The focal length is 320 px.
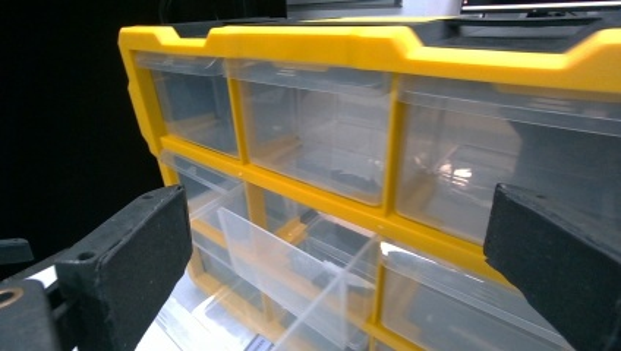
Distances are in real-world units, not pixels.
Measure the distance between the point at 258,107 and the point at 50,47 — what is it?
880 mm

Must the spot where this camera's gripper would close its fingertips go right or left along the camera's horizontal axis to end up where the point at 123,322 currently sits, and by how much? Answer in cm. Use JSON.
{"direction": "left", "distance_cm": 4.7}

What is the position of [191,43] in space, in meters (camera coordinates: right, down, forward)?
(-0.086, -0.096, 0.229)

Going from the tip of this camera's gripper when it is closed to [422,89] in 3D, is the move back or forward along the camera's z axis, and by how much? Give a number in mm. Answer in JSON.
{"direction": "forward", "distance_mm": 25}

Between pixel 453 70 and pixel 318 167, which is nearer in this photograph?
pixel 453 70

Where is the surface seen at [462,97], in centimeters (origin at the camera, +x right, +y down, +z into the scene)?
(6.2, -3.2, 12.9)

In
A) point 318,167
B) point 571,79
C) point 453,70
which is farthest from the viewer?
point 318,167

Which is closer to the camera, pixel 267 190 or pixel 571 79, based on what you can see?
pixel 571 79

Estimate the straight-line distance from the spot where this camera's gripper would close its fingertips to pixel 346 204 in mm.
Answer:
91

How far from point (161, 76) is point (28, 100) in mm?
769

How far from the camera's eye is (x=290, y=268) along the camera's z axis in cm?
21.7

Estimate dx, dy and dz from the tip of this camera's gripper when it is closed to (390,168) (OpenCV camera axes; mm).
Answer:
(34, -10, 58)

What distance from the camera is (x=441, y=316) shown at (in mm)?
195

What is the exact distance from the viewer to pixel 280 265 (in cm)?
22.4

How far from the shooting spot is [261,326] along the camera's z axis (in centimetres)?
34.3

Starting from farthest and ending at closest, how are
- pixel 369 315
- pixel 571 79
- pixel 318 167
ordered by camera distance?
pixel 369 315
pixel 318 167
pixel 571 79

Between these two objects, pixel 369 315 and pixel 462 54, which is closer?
pixel 462 54

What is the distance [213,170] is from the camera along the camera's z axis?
27.9 centimetres

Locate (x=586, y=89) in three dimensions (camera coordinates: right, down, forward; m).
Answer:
(0.090, -0.028, 0.103)

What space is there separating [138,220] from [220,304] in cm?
35.9

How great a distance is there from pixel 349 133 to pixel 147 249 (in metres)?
0.13

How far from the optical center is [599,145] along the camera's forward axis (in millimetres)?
117

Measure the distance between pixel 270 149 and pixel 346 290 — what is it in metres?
0.11

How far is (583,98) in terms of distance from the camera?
10.7cm

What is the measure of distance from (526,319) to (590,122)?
9.2 cm

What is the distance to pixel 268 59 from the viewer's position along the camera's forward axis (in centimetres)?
18.6

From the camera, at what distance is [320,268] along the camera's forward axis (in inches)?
7.57
